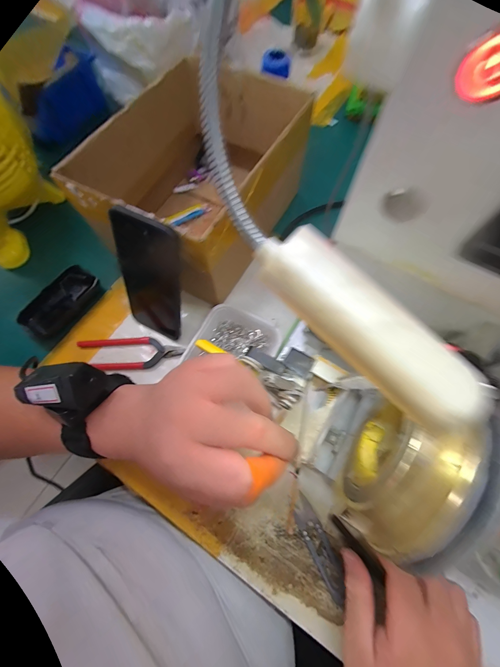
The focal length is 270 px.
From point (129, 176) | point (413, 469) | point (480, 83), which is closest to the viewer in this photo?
point (480, 83)

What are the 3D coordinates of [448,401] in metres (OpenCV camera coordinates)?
(0.060, 0.021, 0.080)

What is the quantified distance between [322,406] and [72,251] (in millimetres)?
458

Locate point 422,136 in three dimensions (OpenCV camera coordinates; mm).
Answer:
(74, -84, 113)

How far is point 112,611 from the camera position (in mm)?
227

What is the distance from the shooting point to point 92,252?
1.457 feet

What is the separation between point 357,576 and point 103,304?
0.437 m

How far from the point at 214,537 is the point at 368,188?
0.349 metres

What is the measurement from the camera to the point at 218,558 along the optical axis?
0.283 meters

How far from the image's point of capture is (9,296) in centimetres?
42.9

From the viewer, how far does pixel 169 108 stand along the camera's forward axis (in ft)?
1.253

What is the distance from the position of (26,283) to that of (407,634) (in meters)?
0.612

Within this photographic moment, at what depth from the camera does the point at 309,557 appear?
280 mm

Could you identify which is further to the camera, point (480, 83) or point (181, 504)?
point (181, 504)

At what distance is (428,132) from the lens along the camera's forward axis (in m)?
0.111

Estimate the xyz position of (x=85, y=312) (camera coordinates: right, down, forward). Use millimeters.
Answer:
(-236, -31, 381)

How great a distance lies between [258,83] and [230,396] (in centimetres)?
42.0

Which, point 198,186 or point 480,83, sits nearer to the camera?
point 480,83

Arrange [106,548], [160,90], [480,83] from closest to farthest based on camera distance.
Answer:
[480,83] < [106,548] < [160,90]

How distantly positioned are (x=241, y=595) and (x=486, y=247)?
38.5 centimetres

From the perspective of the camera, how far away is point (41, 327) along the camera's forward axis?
35.7 centimetres

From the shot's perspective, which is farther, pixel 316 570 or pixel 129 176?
pixel 129 176

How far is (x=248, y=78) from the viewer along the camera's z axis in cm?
35.6
